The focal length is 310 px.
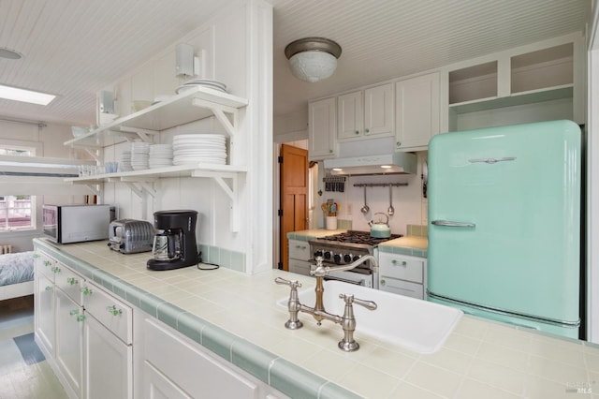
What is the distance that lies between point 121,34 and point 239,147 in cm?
118

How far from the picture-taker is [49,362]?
7.80ft

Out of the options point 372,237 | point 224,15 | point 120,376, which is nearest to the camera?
point 120,376

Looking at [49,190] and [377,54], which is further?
[49,190]

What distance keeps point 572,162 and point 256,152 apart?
157 centimetres

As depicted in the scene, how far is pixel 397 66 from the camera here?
2.54 metres

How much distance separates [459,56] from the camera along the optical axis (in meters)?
2.35

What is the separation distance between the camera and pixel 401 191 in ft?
10.2

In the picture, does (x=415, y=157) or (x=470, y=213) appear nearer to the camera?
(x=470, y=213)

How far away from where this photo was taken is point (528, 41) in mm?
2111

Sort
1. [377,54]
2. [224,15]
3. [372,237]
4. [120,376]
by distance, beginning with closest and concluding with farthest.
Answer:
[120,376] → [224,15] → [377,54] → [372,237]

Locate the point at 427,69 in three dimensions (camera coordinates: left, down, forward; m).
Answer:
(-1.08, -1.10, 2.59)

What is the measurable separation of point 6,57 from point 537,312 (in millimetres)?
3885

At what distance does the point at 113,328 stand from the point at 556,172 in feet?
7.49

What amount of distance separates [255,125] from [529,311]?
173 cm

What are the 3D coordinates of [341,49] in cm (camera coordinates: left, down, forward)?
(-30, -107, 219)

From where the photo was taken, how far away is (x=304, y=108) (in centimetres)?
379

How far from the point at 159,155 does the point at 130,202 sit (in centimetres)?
122

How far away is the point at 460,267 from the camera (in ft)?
5.99

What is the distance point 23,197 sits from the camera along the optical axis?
15.0ft

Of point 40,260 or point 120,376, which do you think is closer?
point 120,376

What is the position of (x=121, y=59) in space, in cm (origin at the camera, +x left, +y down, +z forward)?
(136, -107, 235)

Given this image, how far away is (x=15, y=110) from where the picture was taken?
384 centimetres
